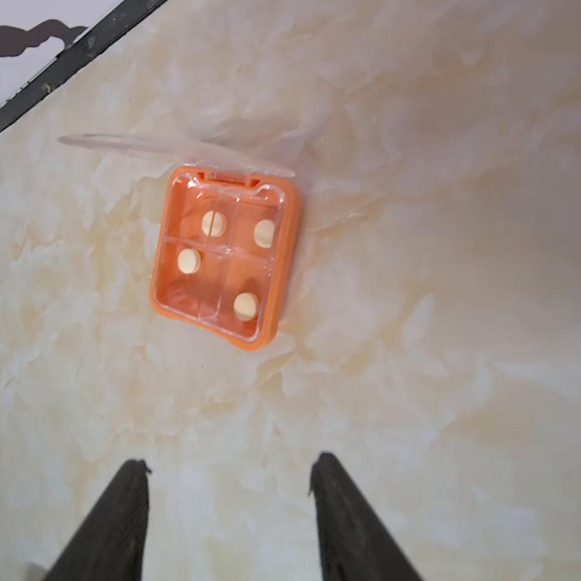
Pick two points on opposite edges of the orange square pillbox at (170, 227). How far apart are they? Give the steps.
Actual size ≈ 8.1 cm
Opposite edges: (151, 303), (192, 142)
Apparent size = √((192 - 151)² + (303 - 142)²) = 166 px
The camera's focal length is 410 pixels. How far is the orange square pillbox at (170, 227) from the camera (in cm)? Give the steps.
Distance from the camera = focal length × actual size / apparent size = 410 × 8.1 / 166 = 20.0 cm
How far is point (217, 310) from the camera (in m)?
0.182
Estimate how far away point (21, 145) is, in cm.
30.8
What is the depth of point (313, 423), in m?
0.169
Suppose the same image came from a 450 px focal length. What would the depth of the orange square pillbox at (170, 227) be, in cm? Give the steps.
Distance from the camera = focal length × actual size / apparent size = 450 × 8.1 / 166 = 22.0 cm
